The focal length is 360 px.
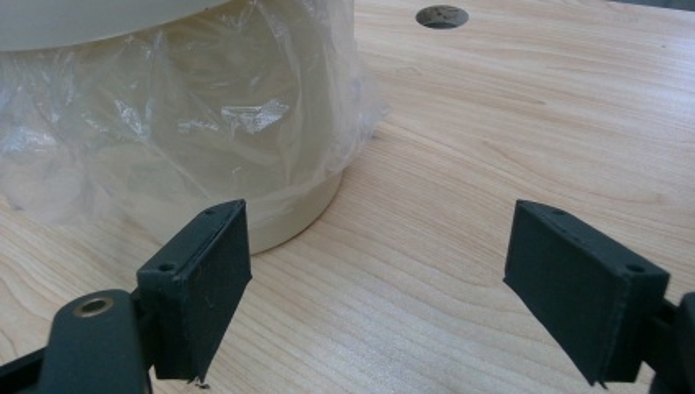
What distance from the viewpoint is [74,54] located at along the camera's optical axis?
0.095 m

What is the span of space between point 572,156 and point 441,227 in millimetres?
99

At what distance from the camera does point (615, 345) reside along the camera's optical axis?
0.065 m

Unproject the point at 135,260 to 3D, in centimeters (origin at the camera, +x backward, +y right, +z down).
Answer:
(-19.7, -11.8, 3.5)

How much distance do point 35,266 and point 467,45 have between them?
0.342 m

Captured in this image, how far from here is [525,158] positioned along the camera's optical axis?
8.60 inches

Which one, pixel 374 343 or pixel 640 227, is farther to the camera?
pixel 640 227

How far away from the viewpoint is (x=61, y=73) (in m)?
0.097

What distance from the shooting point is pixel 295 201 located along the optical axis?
0.538 ft

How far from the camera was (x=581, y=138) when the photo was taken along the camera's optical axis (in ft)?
0.738

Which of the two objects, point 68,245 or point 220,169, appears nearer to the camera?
point 220,169

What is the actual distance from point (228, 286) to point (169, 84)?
2.46 inches

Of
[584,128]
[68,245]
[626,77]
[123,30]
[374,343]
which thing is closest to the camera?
[123,30]

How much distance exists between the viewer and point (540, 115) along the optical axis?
0.792 feet

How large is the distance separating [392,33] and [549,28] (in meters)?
0.137

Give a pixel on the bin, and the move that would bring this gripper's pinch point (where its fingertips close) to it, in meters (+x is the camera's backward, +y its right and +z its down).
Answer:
[189, 105], offset (0.003, -0.057, -0.034)

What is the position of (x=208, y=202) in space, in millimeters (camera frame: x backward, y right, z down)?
(-134, -52, 2)

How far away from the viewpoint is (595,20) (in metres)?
0.312
